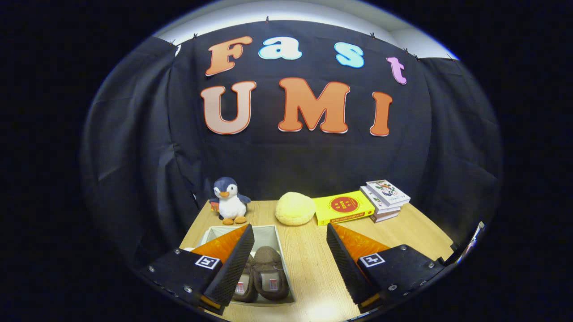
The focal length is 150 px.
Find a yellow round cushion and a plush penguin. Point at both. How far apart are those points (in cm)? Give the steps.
Yellow round cushion: at (295, 209), depth ≈ 53.0 cm
Plush penguin: at (233, 201), depth ≈ 55.1 cm
Offset in the image plane ≈ 25.0 cm
Depth offset = 55.1 - 53.0 = 2.1 cm
Total distance = sqrt(offset in the image plane^2 + depth offset^2) = sqrt(25.0^2 + 2.1^2) = 25.1 cm
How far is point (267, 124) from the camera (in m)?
0.696
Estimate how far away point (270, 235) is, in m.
0.368
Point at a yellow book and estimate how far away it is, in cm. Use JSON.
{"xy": [343, 207], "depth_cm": 60.6}
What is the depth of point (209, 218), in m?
0.582
